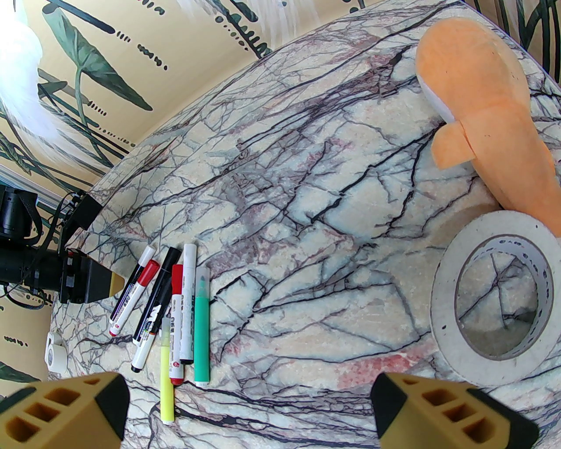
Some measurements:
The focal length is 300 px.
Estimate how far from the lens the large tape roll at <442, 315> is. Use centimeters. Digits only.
14.6
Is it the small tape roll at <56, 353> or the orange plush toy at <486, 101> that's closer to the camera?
orange plush toy
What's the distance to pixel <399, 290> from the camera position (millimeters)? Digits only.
203
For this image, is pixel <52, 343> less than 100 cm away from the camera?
Yes.
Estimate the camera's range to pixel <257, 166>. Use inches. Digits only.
13.8
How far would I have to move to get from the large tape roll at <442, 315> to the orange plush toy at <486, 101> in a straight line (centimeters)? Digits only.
15.0
